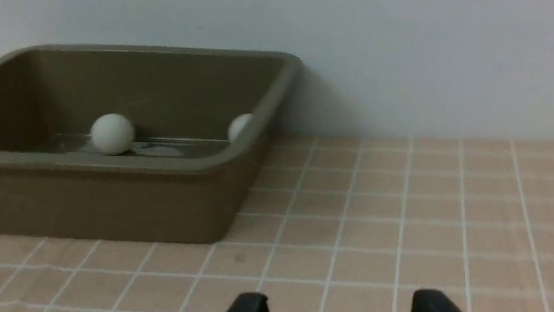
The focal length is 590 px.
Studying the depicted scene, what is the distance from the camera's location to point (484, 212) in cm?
47.9

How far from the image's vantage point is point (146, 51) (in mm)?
608

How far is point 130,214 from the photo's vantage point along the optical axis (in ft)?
1.492

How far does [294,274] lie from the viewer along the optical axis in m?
0.430

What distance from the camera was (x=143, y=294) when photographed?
42.8 cm

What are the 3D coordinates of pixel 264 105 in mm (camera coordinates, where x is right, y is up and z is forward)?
(-10, 42, 487)

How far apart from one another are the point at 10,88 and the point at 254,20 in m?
0.255

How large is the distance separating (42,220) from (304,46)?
0.930 feet

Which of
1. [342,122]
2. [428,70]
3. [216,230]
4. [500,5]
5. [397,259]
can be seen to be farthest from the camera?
[342,122]

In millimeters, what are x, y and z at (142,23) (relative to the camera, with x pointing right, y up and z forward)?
(-134, 132, 612)

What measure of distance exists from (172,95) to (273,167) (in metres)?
0.132

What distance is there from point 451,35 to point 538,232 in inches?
7.89

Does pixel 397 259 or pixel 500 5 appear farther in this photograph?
pixel 500 5

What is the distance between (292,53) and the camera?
590 millimetres

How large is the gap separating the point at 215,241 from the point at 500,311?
0.220 m

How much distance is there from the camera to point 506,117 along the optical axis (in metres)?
0.571

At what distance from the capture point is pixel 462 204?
1.613 feet

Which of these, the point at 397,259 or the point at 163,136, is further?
the point at 163,136

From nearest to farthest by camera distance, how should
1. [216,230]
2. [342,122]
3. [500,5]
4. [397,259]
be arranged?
[397,259] < [216,230] < [500,5] < [342,122]

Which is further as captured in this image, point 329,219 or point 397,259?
point 329,219

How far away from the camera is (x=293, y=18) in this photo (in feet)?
1.877

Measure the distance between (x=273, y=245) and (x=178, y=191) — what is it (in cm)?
9.0

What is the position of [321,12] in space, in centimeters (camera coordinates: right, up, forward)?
(4.2, 13.5, 56.2)
